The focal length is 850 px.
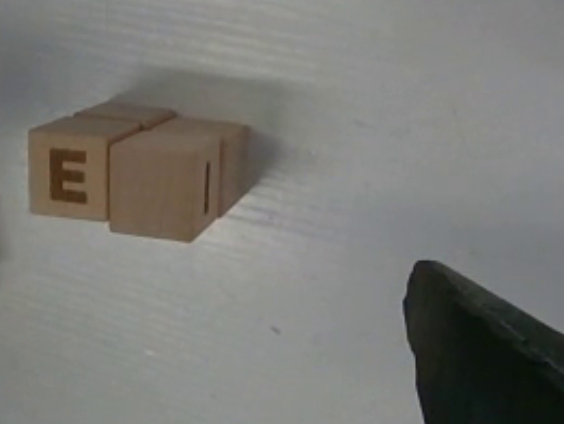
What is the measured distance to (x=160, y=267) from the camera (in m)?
0.35

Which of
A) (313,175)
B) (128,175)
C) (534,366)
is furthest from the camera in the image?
(313,175)

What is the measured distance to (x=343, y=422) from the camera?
1.137 ft

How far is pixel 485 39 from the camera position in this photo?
11.67 inches

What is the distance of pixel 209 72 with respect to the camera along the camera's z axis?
0.32 m

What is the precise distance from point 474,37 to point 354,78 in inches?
1.72

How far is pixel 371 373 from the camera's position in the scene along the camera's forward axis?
33.8cm

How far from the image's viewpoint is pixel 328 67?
310 millimetres

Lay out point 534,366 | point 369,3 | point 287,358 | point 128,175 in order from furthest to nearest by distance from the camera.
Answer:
1. point 287,358
2. point 369,3
3. point 128,175
4. point 534,366

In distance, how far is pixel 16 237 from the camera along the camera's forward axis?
35.8 centimetres

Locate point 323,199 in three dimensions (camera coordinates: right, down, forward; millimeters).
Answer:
(15, -5, 324)

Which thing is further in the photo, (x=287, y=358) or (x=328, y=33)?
(x=287, y=358)

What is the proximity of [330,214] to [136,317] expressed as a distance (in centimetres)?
9.5

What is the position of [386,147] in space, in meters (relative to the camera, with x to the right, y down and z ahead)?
(0.037, -0.024, 0.314)

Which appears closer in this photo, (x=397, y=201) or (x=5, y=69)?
(x=397, y=201)

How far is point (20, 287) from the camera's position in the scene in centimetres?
36.4

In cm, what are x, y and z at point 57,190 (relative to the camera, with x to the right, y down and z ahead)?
(-7.7, -0.7, 28.2)

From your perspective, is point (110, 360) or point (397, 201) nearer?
point (397, 201)

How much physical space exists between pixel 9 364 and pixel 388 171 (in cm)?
19.2

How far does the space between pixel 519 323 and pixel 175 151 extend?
0.17 metres

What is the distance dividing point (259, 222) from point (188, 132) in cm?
5.1

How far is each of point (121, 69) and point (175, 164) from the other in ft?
0.25

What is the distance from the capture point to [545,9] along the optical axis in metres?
0.29
